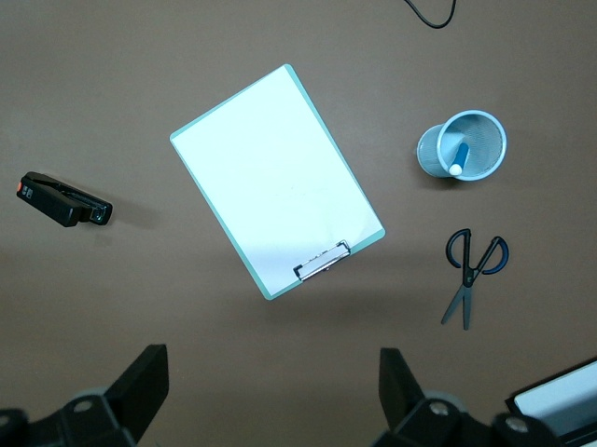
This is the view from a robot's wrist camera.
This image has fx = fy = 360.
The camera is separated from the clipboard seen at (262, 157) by 0.57 m.
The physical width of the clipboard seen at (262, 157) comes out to 0.22 m.
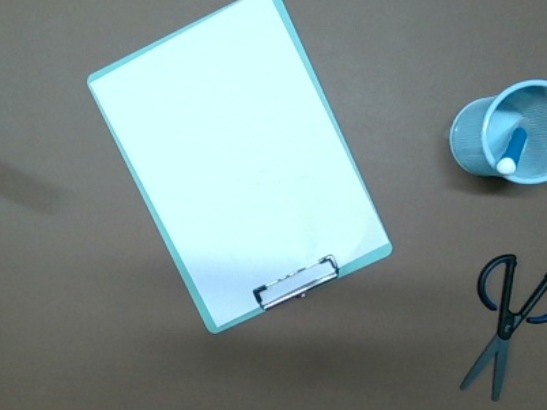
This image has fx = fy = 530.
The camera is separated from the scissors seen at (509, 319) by 0.57 m.
